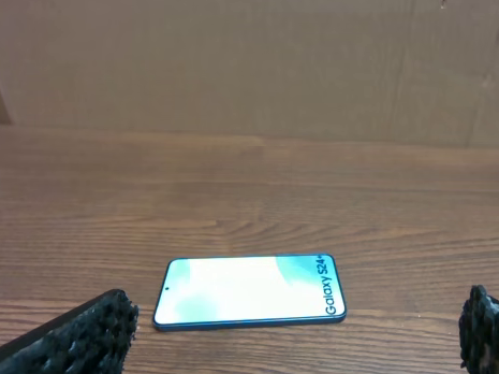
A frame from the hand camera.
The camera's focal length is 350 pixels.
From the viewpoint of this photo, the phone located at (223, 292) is 29.9cm away.
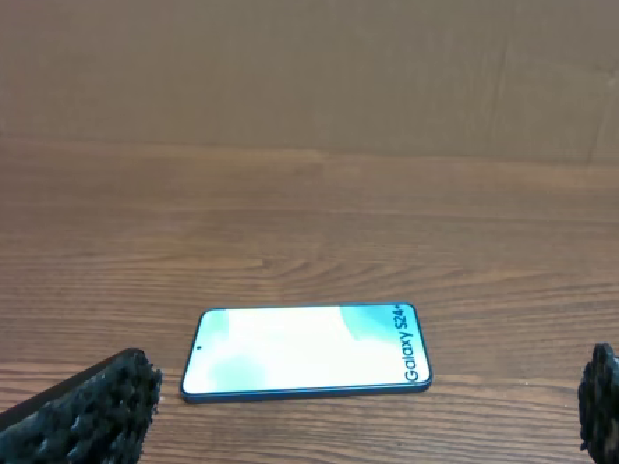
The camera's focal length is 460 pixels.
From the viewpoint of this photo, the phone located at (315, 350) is 30.3cm away.
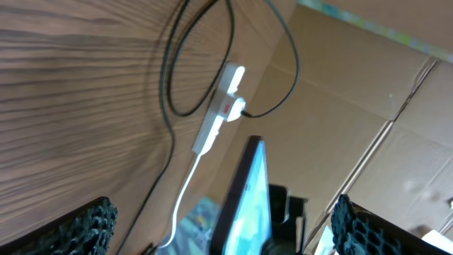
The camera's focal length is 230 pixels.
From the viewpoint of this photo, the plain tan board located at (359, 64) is 70.9cm away.
